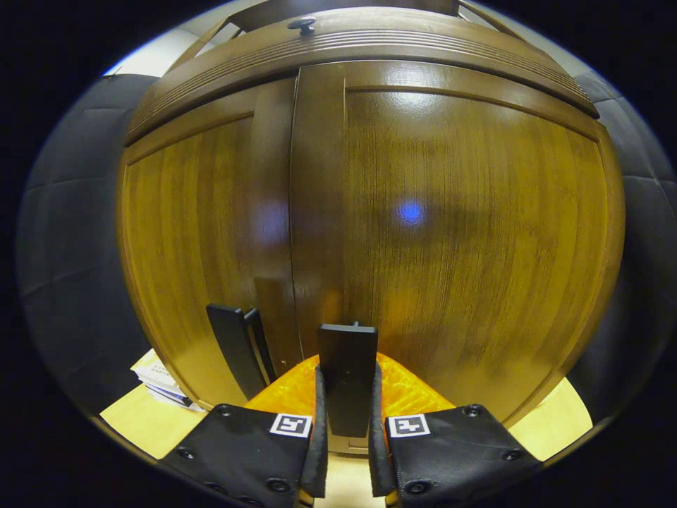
Prompt: I want to know how far the point at column 527, row 360 is from the point at column 246, row 389. Answer in mm. Digits only.
Response: 246

Prompt: Let me check the distance from the point at column 525, row 181 to the point at column 279, row 199. Answer in mm. Digits only.
Response: 154

Prompt: So how far away from us is the point at column 354, row 88 in this picture? Answer in mm. Digits only.
Response: 105

Prompt: Estimate the camera's range to the point at column 525, row 181. Answer in mm. Digits only.
Response: 97

Prompt: What's the depth to the point at column 367, row 236? Answer in mm. Digits only.
Response: 129

Prompt: For this image, determine the depth of the point at column 527, row 360. Answer in mm. Digits only.
Response: 123

Prompt: need distance the point at column 354, row 88 to the point at column 279, row 149
Answer in mm. Digits only.
Response: 66

Prompt: what depth is the point at column 246, row 389 at
Answer in mm. Digits only.
Response: 148

